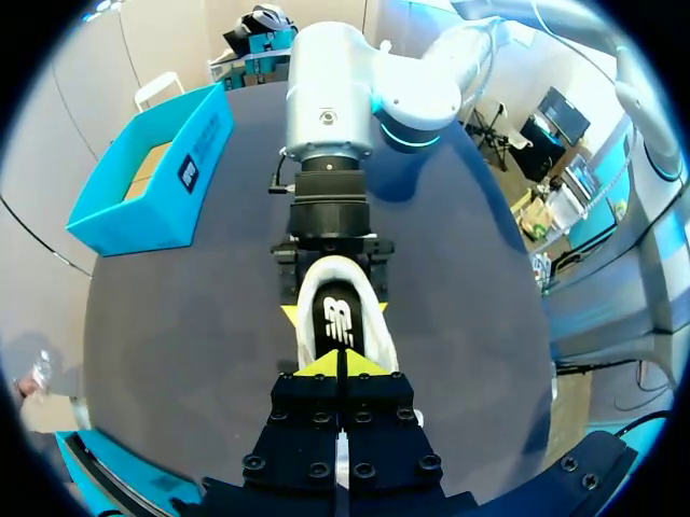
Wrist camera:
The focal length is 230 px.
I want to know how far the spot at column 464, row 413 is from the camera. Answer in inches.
That's 9.7 in.
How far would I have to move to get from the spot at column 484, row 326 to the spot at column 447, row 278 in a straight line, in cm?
The distance is about 10.1 cm.
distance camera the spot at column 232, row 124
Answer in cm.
Depth: 45.1 cm.
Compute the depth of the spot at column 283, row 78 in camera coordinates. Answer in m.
Estimated at 1.243 m.
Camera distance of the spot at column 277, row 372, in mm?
Around 263 mm.
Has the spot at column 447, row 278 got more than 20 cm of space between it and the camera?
Yes.
